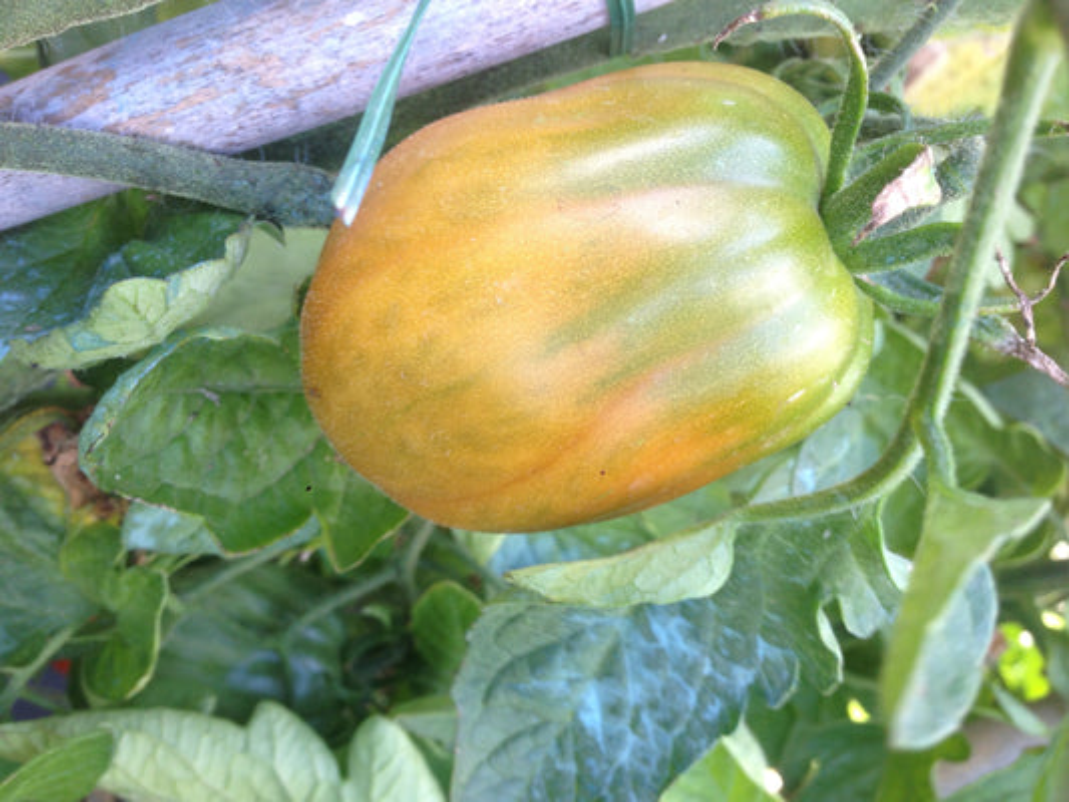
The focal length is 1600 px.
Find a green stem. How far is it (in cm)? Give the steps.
Location: (847, 490)
Edges: (745, 522), (919, 454)
Apparent size = √((919 − 745)² + (522 − 454)²) = 187 px
Physical size ≈ 2.7 cm
Depth = focal length × physical size / apparent size = 1600 × 2.7 / 187 = 23.1 cm
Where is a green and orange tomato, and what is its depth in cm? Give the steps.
Location: (586, 299)
Edges: (309, 404), (819, 215)
Apparent size = √((819 − 309)² + (404 − 215)²) = 544 px
Physical size ≈ 7.8 cm
Depth = focal length × physical size / apparent size = 1600 × 7.8 / 544 = 22.9 cm
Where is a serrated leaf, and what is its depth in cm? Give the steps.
Location: (229, 444)
Edges: (113, 387), (394, 528)
Apparent size = √((394 − 113)² + (528 − 387)²) = 314 px
Physical size ≈ 5.6 cm
Depth = focal length × physical size / apparent size = 1600 × 5.6 / 314 = 28.5 cm
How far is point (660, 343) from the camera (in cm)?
22.4
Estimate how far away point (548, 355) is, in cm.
22.3
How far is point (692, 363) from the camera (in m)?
0.225
